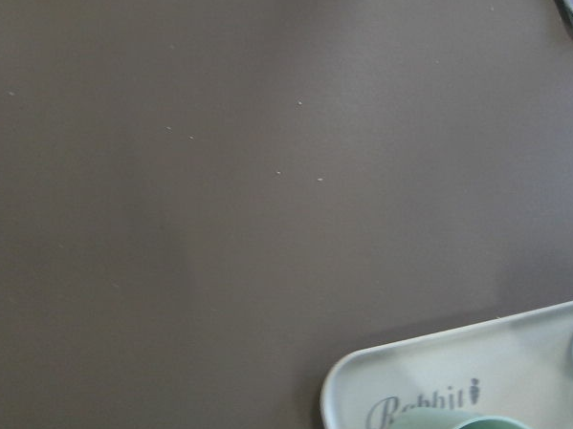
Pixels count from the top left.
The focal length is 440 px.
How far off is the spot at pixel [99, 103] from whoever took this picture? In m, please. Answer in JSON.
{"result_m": 0.324}
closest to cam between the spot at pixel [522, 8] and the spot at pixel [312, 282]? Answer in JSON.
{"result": "spot at pixel [312, 282]"}
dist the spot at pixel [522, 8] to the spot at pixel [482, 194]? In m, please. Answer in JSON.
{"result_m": 0.190}
